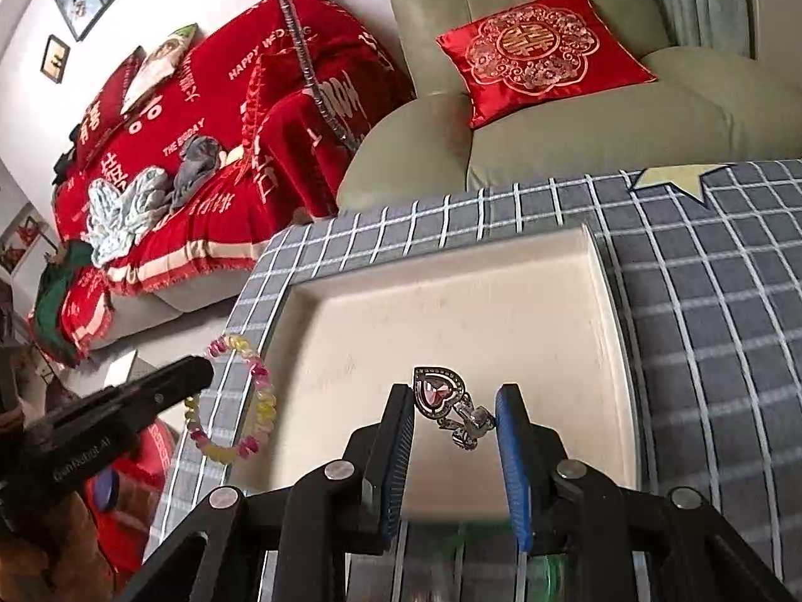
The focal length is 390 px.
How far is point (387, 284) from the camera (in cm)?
35.2
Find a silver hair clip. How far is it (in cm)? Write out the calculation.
Position in the image: (439, 394)
Opposite edges: (414, 370), (483, 435)
Span in pixels = √((483 − 414)² + (435 − 370)²) = 95 px
True span ≈ 3.3 cm
Distance = focal length × true span ÷ span in pixels = 390 × 3.3 ÷ 95 = 13.5 cm
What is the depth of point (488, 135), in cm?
69.0
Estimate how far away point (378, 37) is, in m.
1.28
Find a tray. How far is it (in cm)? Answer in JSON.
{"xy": [520, 309], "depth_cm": 29.6}
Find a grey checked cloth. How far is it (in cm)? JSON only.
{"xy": [772, 295], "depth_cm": 22.4}
